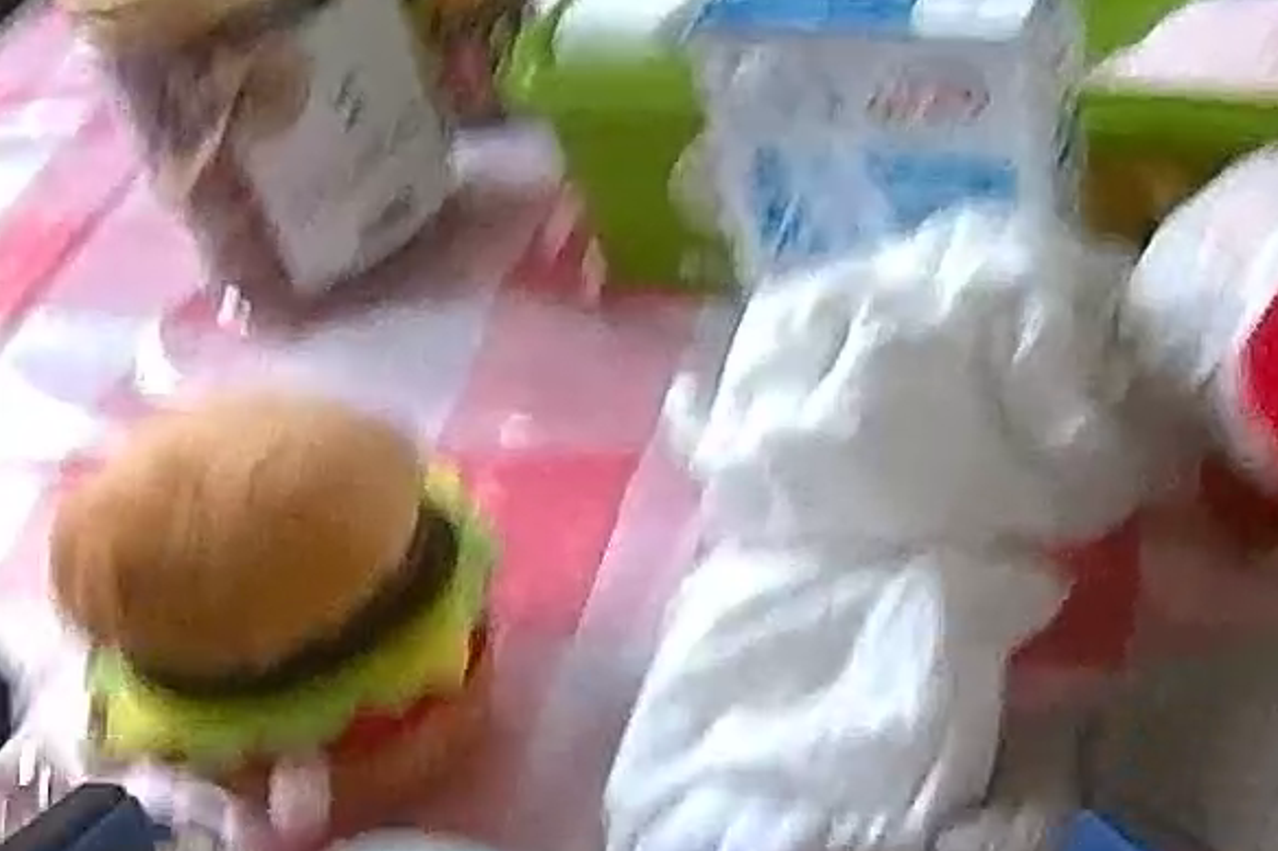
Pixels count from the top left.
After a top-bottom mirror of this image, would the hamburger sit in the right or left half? left
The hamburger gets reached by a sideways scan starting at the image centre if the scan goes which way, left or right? left
